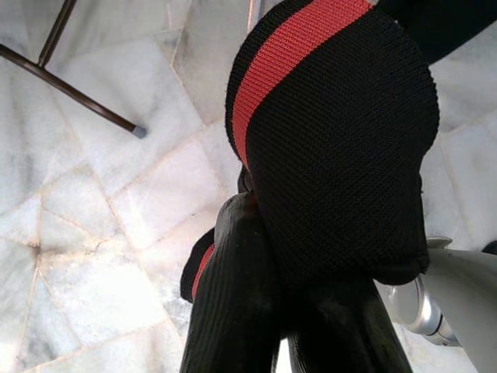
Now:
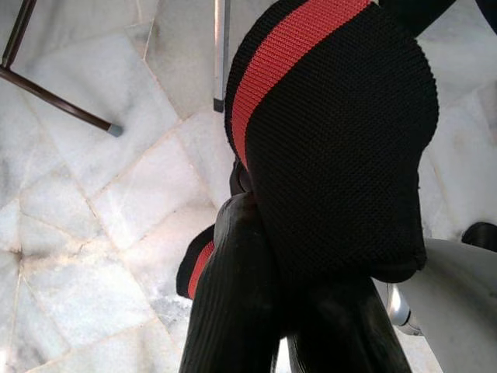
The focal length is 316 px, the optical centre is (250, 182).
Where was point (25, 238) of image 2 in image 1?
[43, 233]
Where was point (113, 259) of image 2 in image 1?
[129, 259]
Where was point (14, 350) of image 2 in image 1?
[25, 343]
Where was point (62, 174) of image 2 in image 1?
[84, 172]
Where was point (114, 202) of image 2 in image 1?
[134, 202]
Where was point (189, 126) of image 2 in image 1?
[212, 131]
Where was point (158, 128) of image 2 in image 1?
[182, 132]
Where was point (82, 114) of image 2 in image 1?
[109, 115]
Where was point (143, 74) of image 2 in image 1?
[169, 79]
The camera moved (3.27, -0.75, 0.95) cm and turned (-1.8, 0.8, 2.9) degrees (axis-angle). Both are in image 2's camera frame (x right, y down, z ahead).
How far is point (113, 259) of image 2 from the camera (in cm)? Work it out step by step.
Same point in image 1: (129, 259)
Lens distortion: small
Corrected for the turn = (129, 259) rotated by (1.8, -0.8, -2.9) degrees = (129, 255)
Parallax in x = 129 - 113 = 16 px
Pixels from centre = 129 - 250 = -121 px
Depth = (focal length * move right - pixels from centre * move ahead) / parallax = (316 * 3.27 - (-121) * 0.95) / 16 = (1033.32 - (-114.95)) / 16 = 1148.27 / 16 = 71.8 cm
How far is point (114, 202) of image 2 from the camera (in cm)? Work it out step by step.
Same point in image 1: (134, 202)
Lens distortion: small
Corrected for the turn = (134, 202) rotated by (1.8, -0.8, -2.9) degrees = (130, 198)
Parallax in x = 130 - 114 = 16 px
Pixels from centre = 130 - 250 = -120 px
Depth = (focal length * move right - pixels from centre * move ahead) / parallax = (316 * 3.27 - (-120) * 0.95) / 16 = (1033.32 - (-114)) / 16 = 1147.32 / 16 = 71.7 cm
